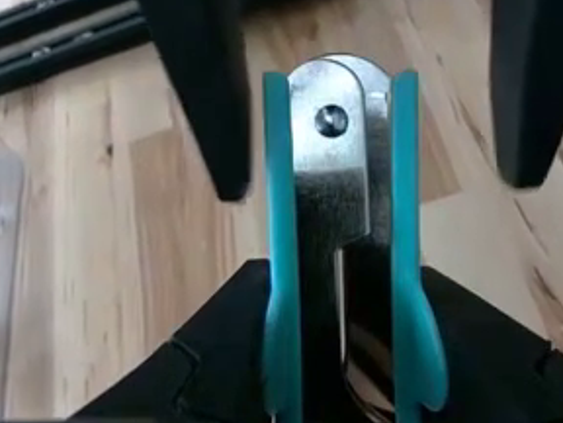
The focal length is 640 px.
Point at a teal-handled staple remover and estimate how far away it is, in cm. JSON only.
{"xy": [352, 363], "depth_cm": 9.1}
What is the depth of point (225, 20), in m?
0.083
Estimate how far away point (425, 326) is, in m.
0.086
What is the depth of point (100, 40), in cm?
48.9
